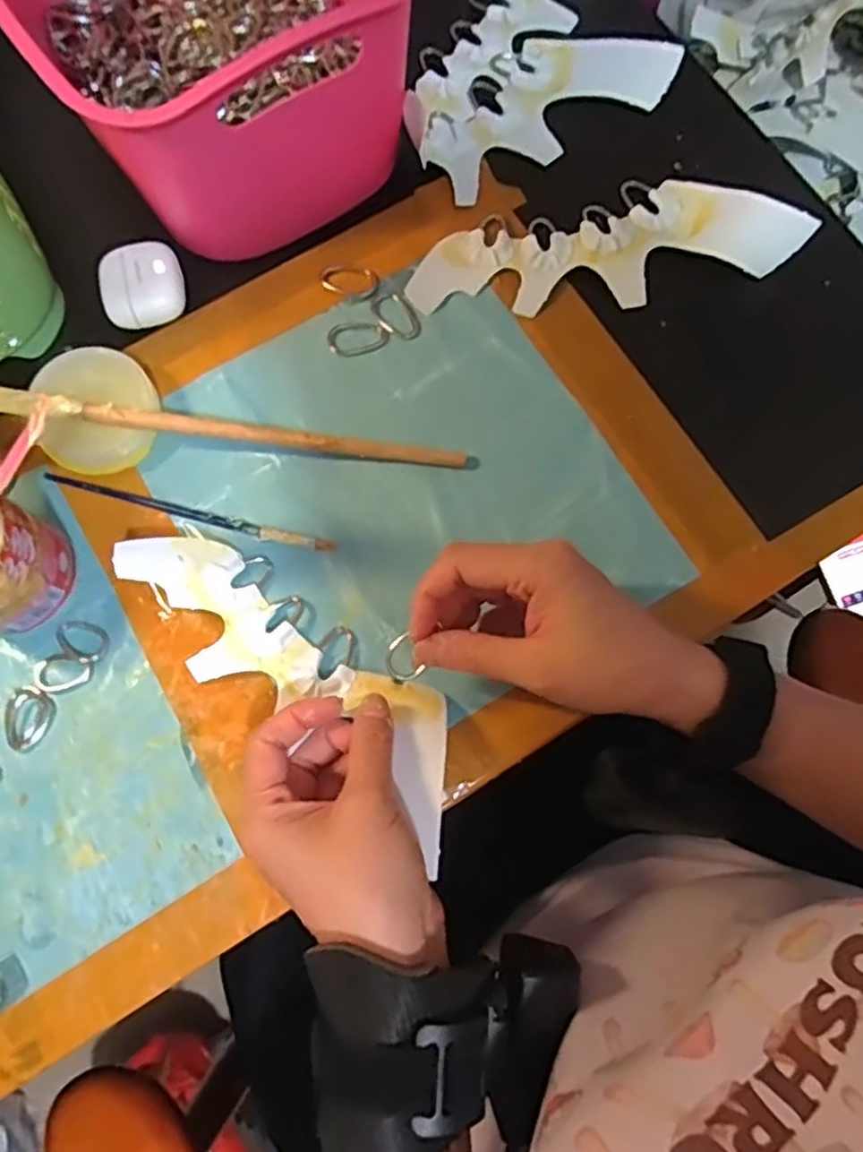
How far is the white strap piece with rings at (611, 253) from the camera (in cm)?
42.4
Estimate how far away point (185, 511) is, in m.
0.391
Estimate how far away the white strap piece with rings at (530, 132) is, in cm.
45.5
